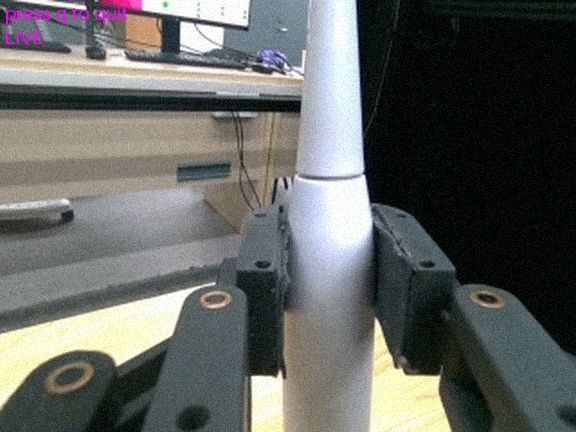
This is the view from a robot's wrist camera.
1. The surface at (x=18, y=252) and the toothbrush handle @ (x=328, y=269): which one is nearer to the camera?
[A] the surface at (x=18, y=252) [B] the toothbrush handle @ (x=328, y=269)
[B]
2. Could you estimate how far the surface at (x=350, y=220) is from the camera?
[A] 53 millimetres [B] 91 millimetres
[B]
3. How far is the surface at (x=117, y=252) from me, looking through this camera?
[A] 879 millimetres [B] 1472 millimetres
[B]
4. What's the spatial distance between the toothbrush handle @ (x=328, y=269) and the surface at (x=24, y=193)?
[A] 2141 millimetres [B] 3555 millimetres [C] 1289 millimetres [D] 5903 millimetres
[C]
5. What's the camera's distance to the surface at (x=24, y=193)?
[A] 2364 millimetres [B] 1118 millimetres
[B]
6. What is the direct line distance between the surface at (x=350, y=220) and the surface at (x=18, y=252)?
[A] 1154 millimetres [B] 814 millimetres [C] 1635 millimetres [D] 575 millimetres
[C]
